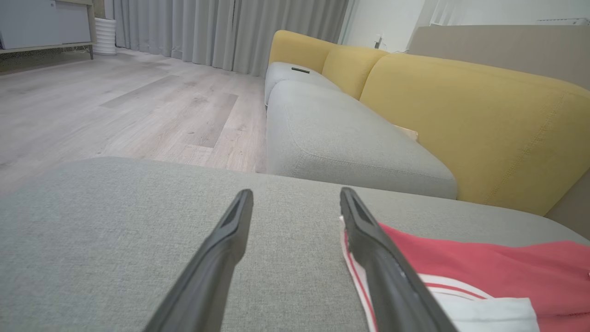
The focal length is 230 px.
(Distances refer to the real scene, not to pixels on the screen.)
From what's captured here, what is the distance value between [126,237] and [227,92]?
2.23 meters

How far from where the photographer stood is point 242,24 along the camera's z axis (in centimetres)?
305.1

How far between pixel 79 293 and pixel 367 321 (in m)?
0.22

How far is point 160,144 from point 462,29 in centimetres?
169.4

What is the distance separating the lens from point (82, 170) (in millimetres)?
290

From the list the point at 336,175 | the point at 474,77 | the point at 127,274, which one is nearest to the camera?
the point at 127,274

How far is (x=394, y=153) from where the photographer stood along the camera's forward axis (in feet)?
2.19

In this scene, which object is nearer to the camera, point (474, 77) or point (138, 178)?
point (138, 178)

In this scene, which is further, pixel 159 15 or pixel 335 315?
pixel 159 15

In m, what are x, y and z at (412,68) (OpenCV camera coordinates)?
(0.576, -0.525, 1.084)

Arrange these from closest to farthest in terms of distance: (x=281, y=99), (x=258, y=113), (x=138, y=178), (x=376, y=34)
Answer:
(x=138, y=178), (x=281, y=99), (x=258, y=113), (x=376, y=34)

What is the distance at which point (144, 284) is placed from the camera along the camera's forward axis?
173 millimetres

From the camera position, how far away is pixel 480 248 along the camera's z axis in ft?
0.88

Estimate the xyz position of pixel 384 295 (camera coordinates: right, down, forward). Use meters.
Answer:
(0.026, 0.035, 0.064)

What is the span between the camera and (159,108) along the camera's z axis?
57.53 inches

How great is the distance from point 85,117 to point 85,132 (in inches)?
7.35

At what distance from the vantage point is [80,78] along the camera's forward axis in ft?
5.27

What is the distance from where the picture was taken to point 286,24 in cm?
311.2

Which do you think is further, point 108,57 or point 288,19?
point 288,19

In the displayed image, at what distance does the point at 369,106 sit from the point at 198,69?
7.976ft

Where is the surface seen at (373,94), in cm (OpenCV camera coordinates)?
(48.7, -50.8, 139.1)

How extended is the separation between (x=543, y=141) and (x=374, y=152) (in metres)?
0.43

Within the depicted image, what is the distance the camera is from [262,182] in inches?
13.78
